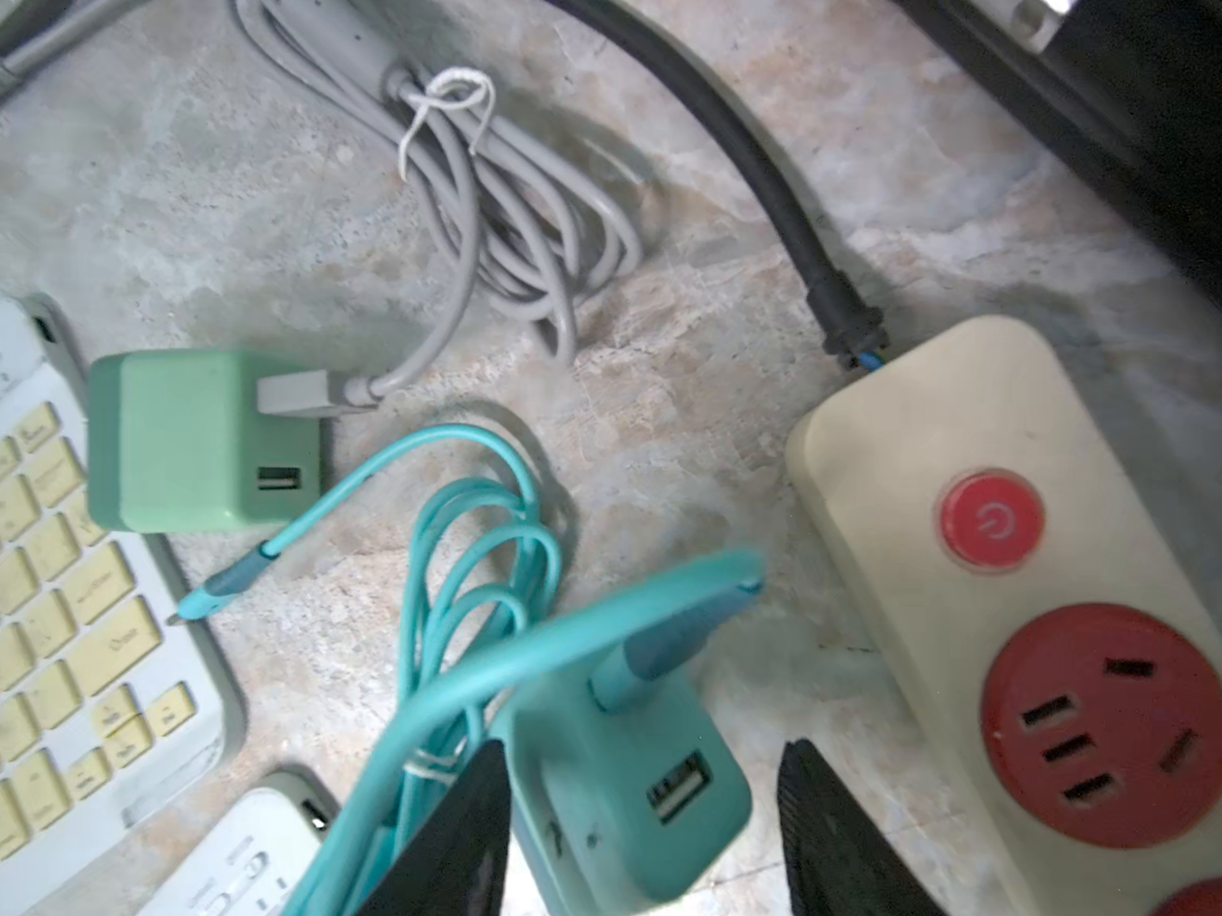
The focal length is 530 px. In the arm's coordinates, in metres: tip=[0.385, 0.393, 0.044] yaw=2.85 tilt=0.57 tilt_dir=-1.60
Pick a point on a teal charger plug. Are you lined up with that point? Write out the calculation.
Teal charger plug: pixel (629, 782)
Spot straight below the gripper: (637, 772)
Offset right in the image: about 0.001 m
Offset up in the image: about 0.003 m
Image right, in the arm's axes = (cos(yaw), sin(yaw)) = (cos(2.85), sin(2.85)) = (-0.958, 0.287)
Image up, in the arm's axes = (-sin(yaw), cos(yaw)) = (-0.287, -0.958)
Move = offset right * image right + offset up * image up = 0.001 * (-0.958, 0.287) + 0.003 * (-0.287, -0.958) = (-0.002, -0.003) m
New position = tip + move = (0.385, 0.393) + (-0.002, -0.003) = (0.383, 0.390) m
Length of the move = sqrt((-0.002)^2 + (-0.003)^2) = 0.004 m
Lined up (within 0.02 m)? 0.004 < 0.02, so yes
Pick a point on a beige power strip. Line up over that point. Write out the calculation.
Beige power strip: pixel (971, 406)
Spot straight below the gripper: (637, 772)
Offset right in the image: about 0.059 m
Offset up in the image: about 0.061 m
Image right, in the arm's axes = (cos(yaw), sin(yaw)) = (cos(2.85), sin(2.85)) = (-0.958, 0.287)
Image up, in the arm's axes = (-sin(yaw), cos(yaw)) = (-0.287, -0.958)
Move = offset right * image right + offset up * image up = 0.059 * (-0.958, 0.287) + 0.061 * (-0.287, -0.958) = (-0.074, -0.042) m
New position = tip + move = (0.385, 0.393) + (-0.074, -0.042) = (0.311, 0.351) m
Length of the move = sqrt((-0.074)^2 + (-0.042)^2) = 0.085 m
Lined up to begin with (within 0.02 m)? 0.085 >= 0.02, so no
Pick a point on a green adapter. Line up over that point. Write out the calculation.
Green adapter: pixel (197, 462)
Spot straight below the gripper: (637, 772)
Offset right in the image: about -0.102 m
Offset up in the image: about 0.053 m
Image right, in the arm's axes = (cos(yaw), sin(yaw)) = (cos(2.85), sin(2.85)) = (-0.958, 0.287)
Image up, in the arm's axes = (-sin(yaw), cos(yaw)) = (-0.287, -0.958)
Move = offset right * image right + offset up * image up = -0.102 * (-0.958, 0.287) + 0.053 * (-0.287, -0.958) = (0.083, -0.080) m
New position = tip + move = (0.385, 0.393) + (0.083, -0.080) = (0.468, 0.313) m
Length of the move = sqrt(0.083^2 + (-0.080)^2) = 0.115 m
Lined up to begin with (within 0.02 m)? 0.115 >= 0.02, so no
